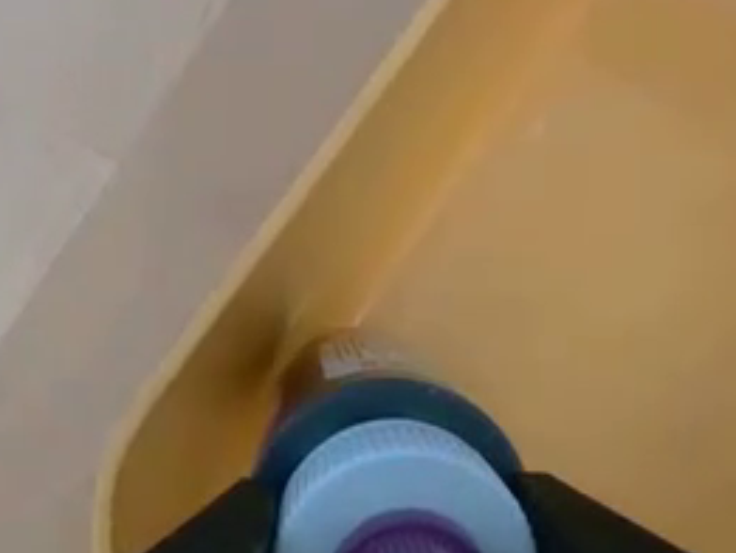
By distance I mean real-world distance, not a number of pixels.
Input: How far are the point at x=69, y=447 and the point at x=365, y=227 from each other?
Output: 3.3 inches
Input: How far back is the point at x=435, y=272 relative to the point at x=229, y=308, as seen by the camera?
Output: 3.1 inches
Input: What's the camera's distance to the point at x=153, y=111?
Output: 8.4 inches
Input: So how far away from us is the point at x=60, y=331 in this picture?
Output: 8.0 inches
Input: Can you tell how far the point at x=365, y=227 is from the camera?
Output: 7.3 inches
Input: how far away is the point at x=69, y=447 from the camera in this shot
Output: 7.8 inches
